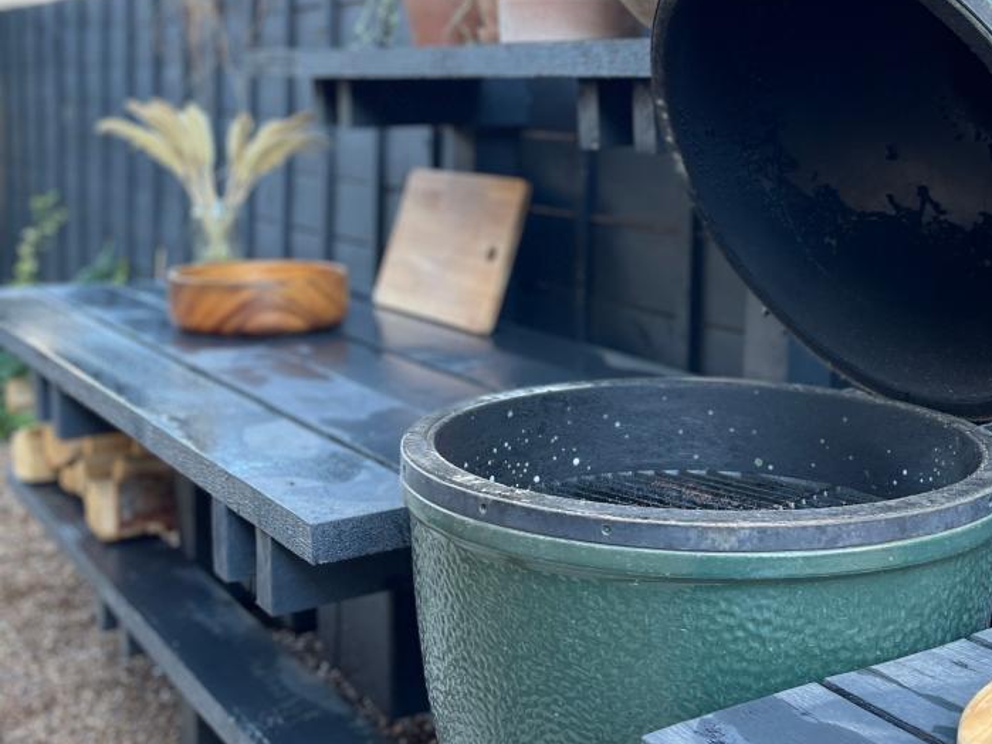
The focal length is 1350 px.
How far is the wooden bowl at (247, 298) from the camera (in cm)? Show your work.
Edges: (166, 298), (349, 298)
Actual size: about 37.2 cm
Apparent size = 349 - 166 = 183 px
Distance from the camera = focal length * actual size / apparent size = 1350 * 37.2 / 183 = 274.4 cm
